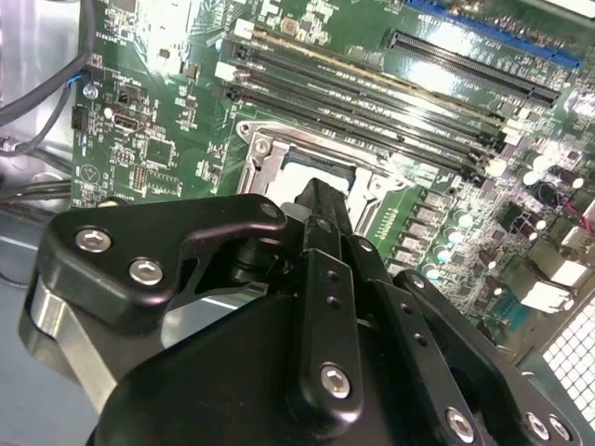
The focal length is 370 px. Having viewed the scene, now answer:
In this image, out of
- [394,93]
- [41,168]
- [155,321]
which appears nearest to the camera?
[155,321]

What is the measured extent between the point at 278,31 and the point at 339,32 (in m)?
0.031

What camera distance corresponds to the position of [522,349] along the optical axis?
237 millimetres

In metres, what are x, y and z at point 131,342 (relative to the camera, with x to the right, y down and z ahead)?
(-0.030, 0.022, 0.067)

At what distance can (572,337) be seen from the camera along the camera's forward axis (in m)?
0.207

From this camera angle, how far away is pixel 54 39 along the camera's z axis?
0.207m

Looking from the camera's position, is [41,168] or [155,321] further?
[41,168]

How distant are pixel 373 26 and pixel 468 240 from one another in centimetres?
14.0

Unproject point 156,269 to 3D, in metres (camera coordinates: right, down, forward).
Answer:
(-0.027, 0.010, 0.071)

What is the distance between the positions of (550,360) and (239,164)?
21.9cm

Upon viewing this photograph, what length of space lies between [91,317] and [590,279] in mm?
247

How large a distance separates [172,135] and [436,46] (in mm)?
149

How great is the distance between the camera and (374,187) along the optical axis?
0.215 meters

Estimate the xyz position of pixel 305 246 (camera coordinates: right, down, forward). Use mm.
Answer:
(3, 7, 104)

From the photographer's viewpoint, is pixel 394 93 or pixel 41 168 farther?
pixel 41 168

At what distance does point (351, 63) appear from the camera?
19.0 centimetres

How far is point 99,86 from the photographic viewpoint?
20.4 cm

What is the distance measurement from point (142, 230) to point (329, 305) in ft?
0.143

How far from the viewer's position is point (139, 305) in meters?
0.065

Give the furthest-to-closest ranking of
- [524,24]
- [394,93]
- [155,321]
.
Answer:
[394,93], [524,24], [155,321]

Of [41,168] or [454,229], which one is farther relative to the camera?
[41,168]

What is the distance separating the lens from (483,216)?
0.739ft

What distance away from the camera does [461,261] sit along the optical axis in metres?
0.239
